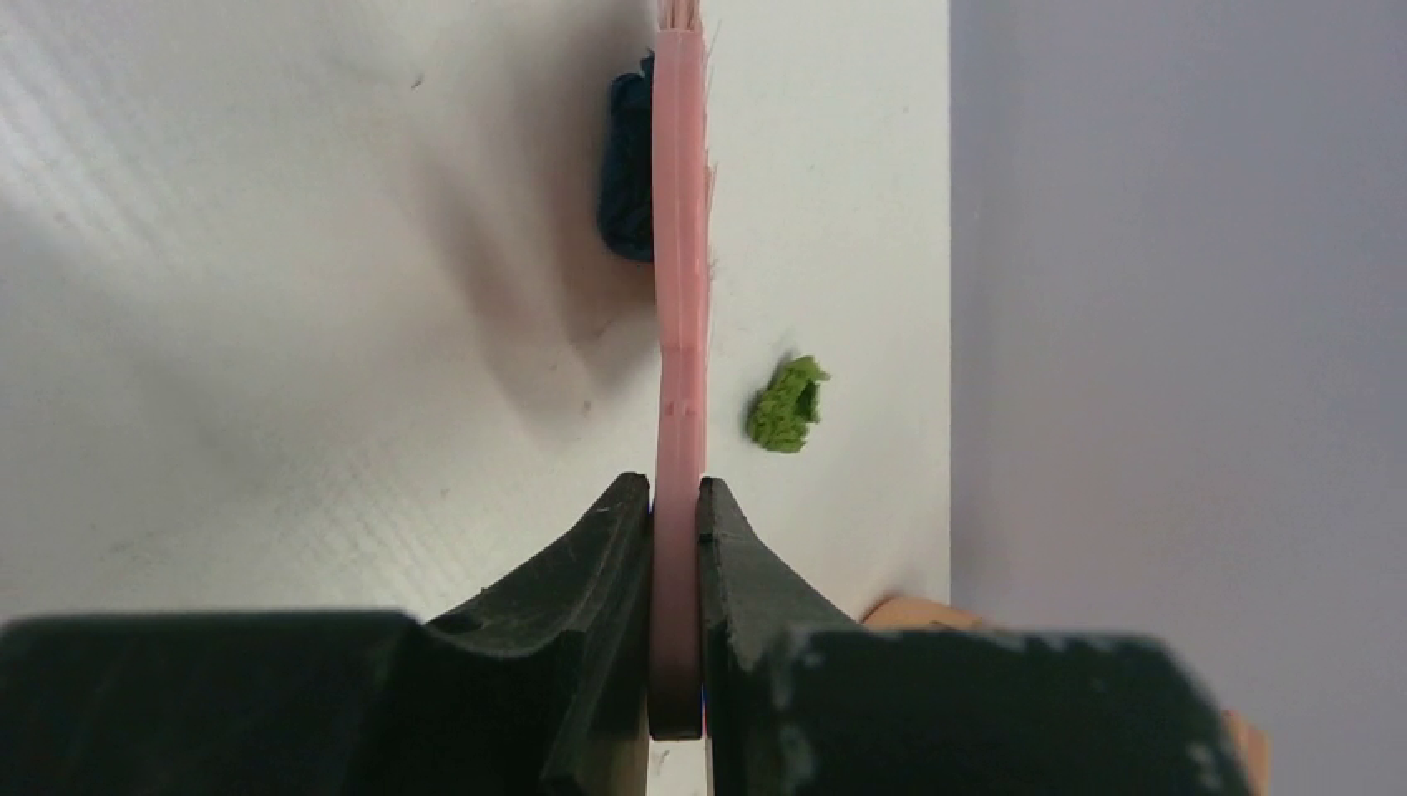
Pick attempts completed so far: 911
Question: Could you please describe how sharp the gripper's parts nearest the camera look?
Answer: Blurry and out of focus

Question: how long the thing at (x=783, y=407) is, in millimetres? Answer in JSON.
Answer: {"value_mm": 48}

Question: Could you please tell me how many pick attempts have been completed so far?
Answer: 911 pick attempts

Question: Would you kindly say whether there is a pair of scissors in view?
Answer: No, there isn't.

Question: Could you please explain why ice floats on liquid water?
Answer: Ice floats because water expands as it freezes, making ice less dense than liquid water.

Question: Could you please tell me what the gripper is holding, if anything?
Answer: A pink brush-like object

